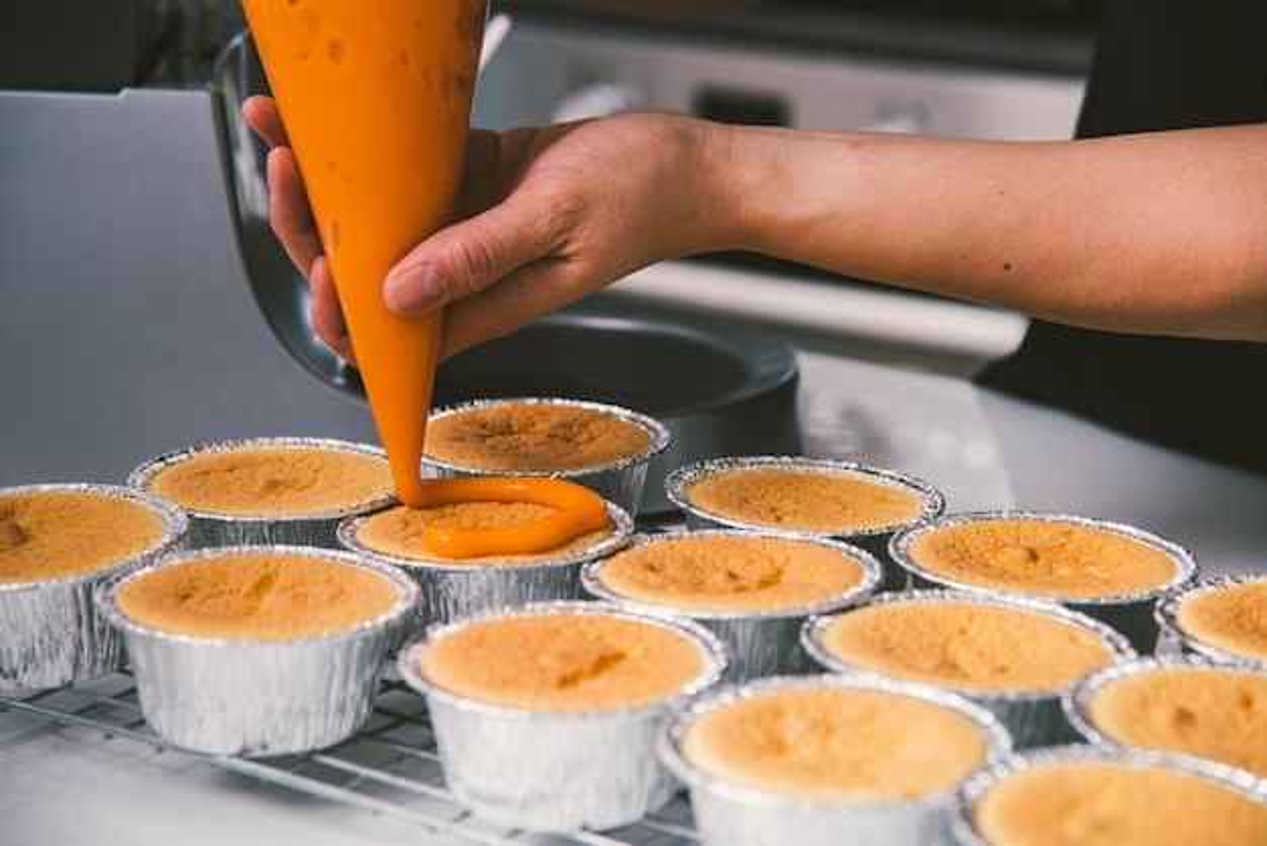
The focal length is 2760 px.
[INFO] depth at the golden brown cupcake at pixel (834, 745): 59.6 cm
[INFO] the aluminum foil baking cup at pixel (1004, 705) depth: 62.6 cm
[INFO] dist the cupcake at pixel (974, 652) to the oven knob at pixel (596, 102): 71.8 cm
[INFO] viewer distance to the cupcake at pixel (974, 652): 65.2 cm
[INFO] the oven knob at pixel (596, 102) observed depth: 133.2 cm
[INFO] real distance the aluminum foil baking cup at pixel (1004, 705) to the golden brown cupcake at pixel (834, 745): 5.1 cm
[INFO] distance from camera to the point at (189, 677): 64.4 cm
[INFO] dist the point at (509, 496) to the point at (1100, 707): 19.1 cm
